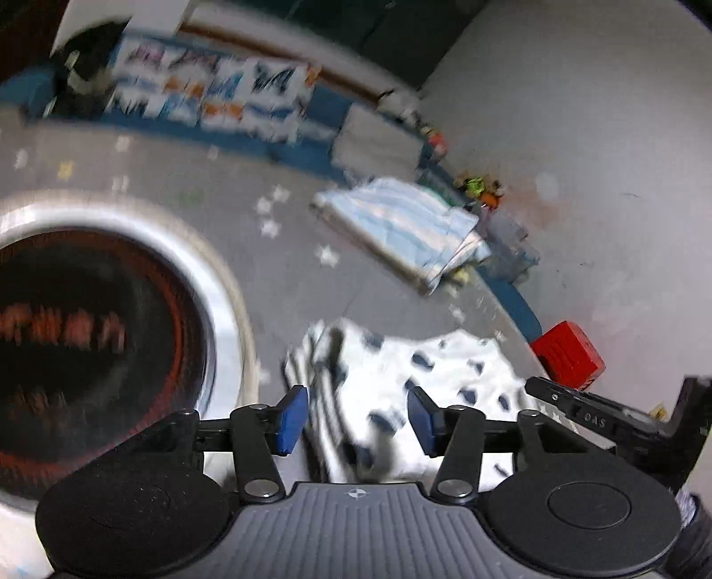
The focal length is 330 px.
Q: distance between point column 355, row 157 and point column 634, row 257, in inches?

approximately 66.1 in

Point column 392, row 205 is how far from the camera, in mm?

approximately 473 mm

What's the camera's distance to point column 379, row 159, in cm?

approximately 194.0 cm

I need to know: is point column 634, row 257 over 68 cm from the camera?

yes

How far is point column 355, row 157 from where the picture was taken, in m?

approximately 1.858 m

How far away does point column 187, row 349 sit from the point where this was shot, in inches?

approximately 8.1 in

